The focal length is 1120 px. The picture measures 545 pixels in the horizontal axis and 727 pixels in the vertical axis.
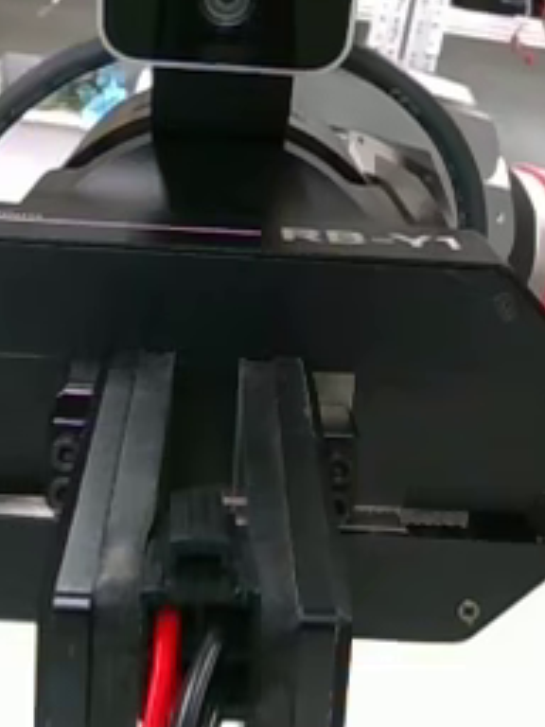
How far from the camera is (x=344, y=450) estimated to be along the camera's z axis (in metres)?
0.179

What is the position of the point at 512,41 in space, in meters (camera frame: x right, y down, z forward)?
(0.551, -0.741, 2.493)

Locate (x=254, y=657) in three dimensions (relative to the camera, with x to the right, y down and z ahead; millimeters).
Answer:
(-2, 28, 112)

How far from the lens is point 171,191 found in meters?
0.197

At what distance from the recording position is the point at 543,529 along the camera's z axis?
0.598ft

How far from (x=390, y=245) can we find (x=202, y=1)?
52mm

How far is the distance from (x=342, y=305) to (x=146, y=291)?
0.100 ft

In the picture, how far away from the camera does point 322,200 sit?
19.7cm

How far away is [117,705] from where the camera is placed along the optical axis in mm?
116

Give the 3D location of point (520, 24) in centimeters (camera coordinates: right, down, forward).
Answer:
(57.1, -78.0, 248.8)

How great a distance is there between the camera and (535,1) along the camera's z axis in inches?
100.36

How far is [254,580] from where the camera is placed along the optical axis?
0.115 meters

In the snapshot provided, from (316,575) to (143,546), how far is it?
18mm

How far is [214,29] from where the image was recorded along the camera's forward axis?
18.5cm

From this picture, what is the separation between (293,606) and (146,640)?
1.5 cm

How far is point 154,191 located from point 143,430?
0.214 feet

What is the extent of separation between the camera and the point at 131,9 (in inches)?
7.17

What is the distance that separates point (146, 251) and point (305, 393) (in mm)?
33
